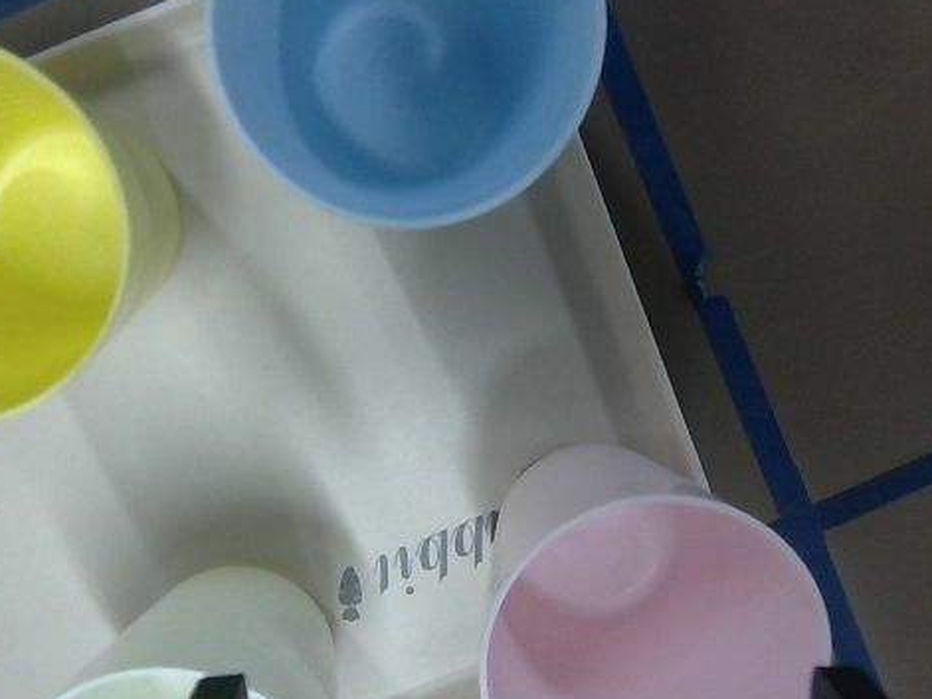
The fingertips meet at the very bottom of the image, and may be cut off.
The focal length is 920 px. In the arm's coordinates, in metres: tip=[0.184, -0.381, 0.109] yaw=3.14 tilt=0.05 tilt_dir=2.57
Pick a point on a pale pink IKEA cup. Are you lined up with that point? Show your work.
Pale pink IKEA cup: pixel (655, 640)
Spot straight below the gripper: (503, 597)
Error right in the picture ≈ 0.048 m
Error up in the picture ≈ -0.039 m
Picture right, in the arm's axes = (cos(yaw), sin(yaw)) = (cos(3.14), sin(3.14)) = (-1.000, 0.002)
Picture up, in the arm's axes = (-sin(yaw), cos(yaw)) = (-0.002, -1.000)
Move = error right * picture right + error up * picture up = 0.048 * (-1.000, 0.002) + (-0.039) * (-0.002, -1.000) = (-0.048, 0.039) m
Target = tip + move = (0.184, -0.381) + (-0.048, 0.039) = (0.136, -0.342) m
Distance to move = sqrt((-0.048)^2 + 0.039^2) = 0.062 m
Lined up (within 0.02 m)? 0.062 >= 0.02, so no
